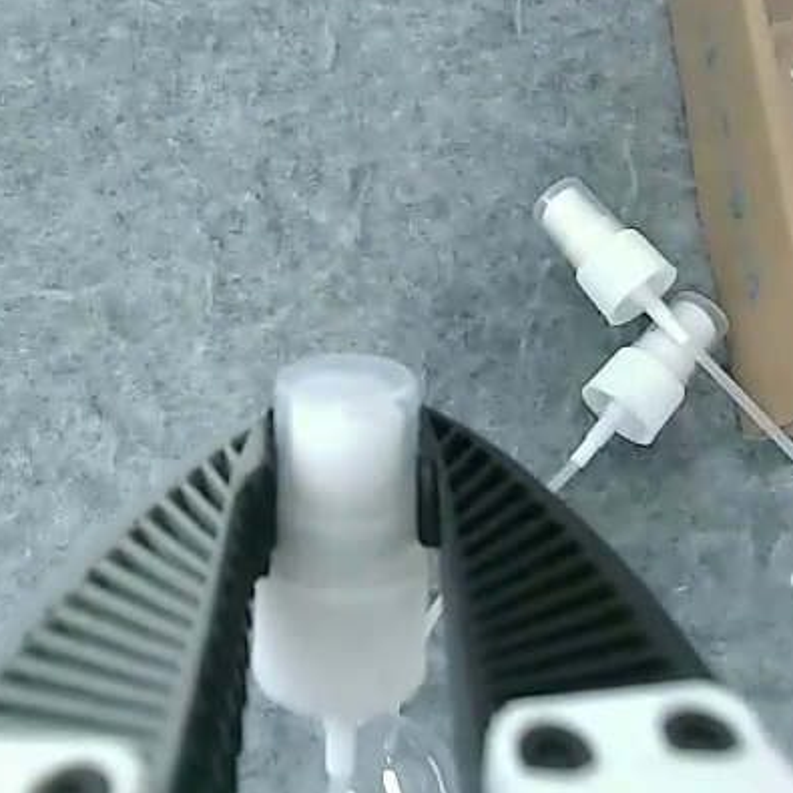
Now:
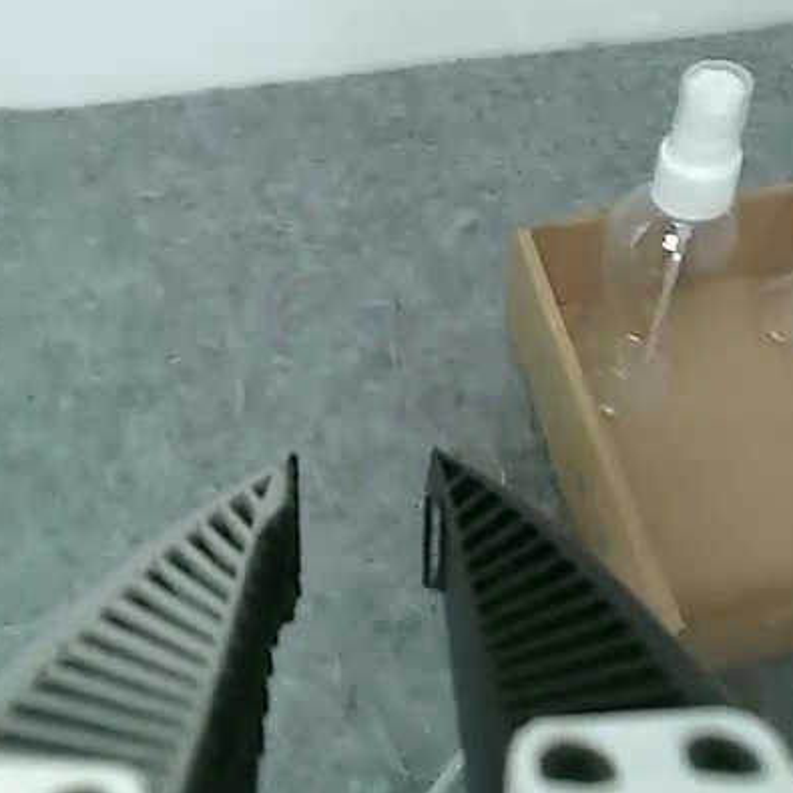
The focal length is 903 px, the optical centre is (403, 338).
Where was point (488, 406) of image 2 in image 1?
[629, 97]
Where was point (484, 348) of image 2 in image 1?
[633, 21]
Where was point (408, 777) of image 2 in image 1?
hidden
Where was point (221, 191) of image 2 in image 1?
out of view
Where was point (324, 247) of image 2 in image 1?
out of view
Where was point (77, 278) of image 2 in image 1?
out of view
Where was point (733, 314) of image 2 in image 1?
out of view
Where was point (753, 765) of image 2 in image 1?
on the gripper
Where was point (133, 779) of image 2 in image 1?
on the gripper
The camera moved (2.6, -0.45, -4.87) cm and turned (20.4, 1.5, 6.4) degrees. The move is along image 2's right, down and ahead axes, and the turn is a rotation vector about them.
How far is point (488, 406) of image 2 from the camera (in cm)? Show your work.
Same point in image 1: (629, 97)
Lens distortion: small
Without the rotation = (629, 97) rotated by (-20.4, -1.5, -6.4) degrees = (587, 403)
Shift in x = 587 - 488 = 99 px
Pixels from centre = 587 - 403 = 184 px
Depth = (focal length * move right - pixels from centre * move ahead) / shift = (903 * 2.6 - 184 * (-4.87)) / 99 = (2347.8 - (-896.08)) / 99 = 3243.88 / 99 = 32.8 cm
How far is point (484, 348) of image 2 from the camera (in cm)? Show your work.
Same point in image 1: (633, 21)
Lens distortion: small
Without the rotation = (633, 21) rotated by (-20.4, -1.5, -6.4) degrees = (578, 334)
Shift in x = 578 - 484 = 94 px
Pixels from centre = 578 - 403 = 175 px
Depth = (focal length * move right - pixels from centre * move ahead) / shift = (903 * 2.6 - 175 * (-4.87)) / 94 = (2347.8 - (-852.25)) / 94 = 3200.05 / 94 = 34.0 cm
